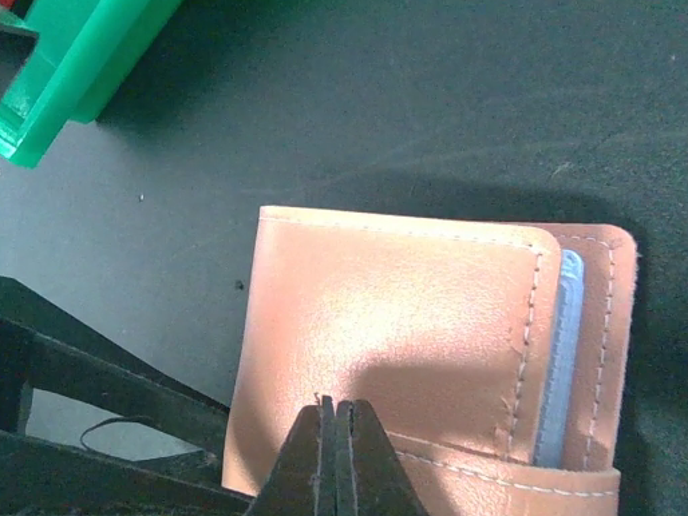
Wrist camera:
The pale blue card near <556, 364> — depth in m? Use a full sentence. The estimated depth of the pale blue card near <556, 364> from the camera is 0.086 meters.
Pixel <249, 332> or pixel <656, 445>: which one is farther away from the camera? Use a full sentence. When pixel <249, 332> and pixel <656, 445> are compared by camera distance, the farther is pixel <249, 332>.
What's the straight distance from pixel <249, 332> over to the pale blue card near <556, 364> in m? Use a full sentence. Taking depth into account, pixel <249, 332> and the pale blue card near <556, 364> are 0.061 meters apart.
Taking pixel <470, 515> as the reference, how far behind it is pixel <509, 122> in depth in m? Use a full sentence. Along the viewing axis, pixel <509, 122> lies beyond pixel <470, 515> by 0.022 meters.
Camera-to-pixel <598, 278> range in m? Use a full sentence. Along the camera's viewing axis, pixel <598, 278> is 0.088 meters out.
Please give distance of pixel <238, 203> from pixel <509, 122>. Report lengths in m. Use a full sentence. Going straight from pixel <238, 203> to pixel <509, 122> covers 0.077 meters.
